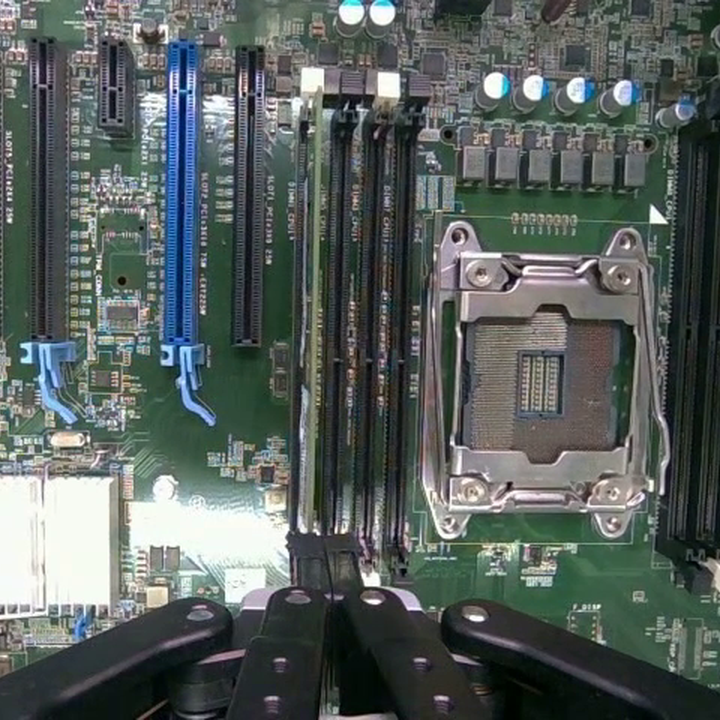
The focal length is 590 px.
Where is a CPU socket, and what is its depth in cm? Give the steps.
Pixel: (542, 413)
Edge pixels: (544, 255), (544, 510)
Apparent size = 510 - 255 = 255 px
Physical size ~ 8.3 cm
Distance = focal length * physical size / apparent size = 590 * 8.3 / 255 = 19.2 cm
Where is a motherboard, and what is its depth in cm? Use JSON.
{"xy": [201, 284], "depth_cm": 18.8}
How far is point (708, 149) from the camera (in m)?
0.190
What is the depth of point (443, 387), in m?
0.192
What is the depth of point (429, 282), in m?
0.190
